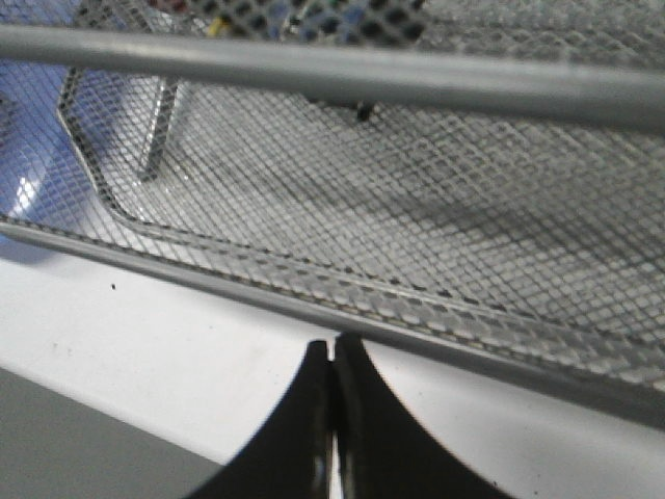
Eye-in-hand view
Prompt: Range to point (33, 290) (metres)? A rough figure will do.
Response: 0.29

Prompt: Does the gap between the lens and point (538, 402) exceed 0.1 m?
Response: Yes

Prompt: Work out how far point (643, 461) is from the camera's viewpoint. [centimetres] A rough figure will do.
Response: 18

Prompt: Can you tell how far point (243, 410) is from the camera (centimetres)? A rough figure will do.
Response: 23

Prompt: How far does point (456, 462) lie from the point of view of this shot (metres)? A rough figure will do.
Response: 0.07

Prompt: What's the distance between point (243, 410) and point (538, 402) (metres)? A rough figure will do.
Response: 0.13

